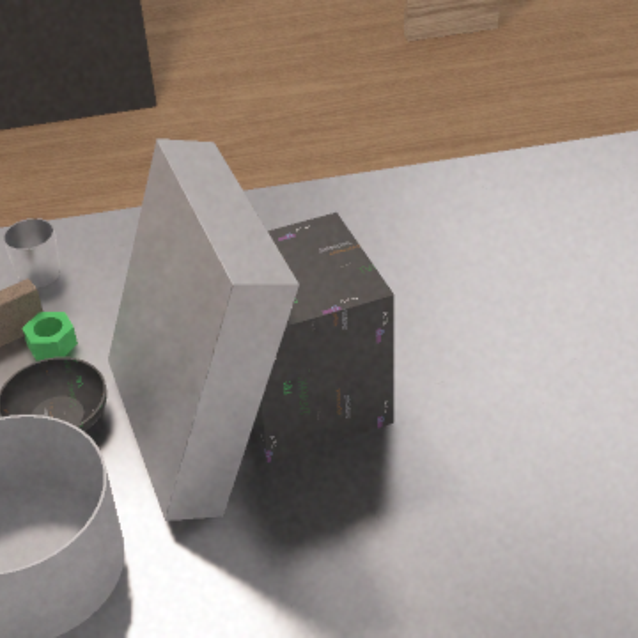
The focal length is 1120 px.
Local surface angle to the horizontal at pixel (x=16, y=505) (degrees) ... 0
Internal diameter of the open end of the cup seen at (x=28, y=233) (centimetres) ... 4.4
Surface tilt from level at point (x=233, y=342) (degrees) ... 90
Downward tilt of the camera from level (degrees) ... 42
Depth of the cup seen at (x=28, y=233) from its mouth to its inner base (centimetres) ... 4.2
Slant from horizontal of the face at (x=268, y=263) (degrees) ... 20
